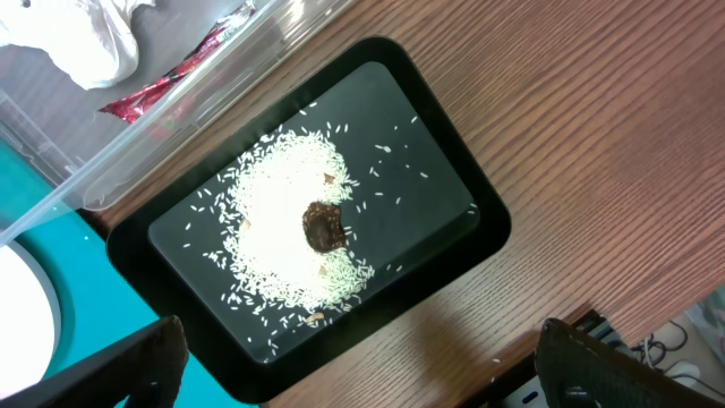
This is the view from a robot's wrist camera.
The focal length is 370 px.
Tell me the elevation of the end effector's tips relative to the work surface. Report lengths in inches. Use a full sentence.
To bring its tips level with the work surface, the hand must descend 8.8 inches.
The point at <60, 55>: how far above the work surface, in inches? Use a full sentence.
Relative to the work surface, the height of the point at <60, 55> is 1.2 inches.
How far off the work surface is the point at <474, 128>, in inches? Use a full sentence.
Measured up from the work surface, the point at <474, 128> is at 0.0 inches.
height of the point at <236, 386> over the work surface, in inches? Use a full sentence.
The point at <236, 386> is 1.3 inches above the work surface.
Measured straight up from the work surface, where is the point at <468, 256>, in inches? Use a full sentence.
The point at <468, 256> is 0.6 inches above the work surface.
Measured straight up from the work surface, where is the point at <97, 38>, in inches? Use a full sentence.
The point at <97, 38> is 1.7 inches above the work surface.
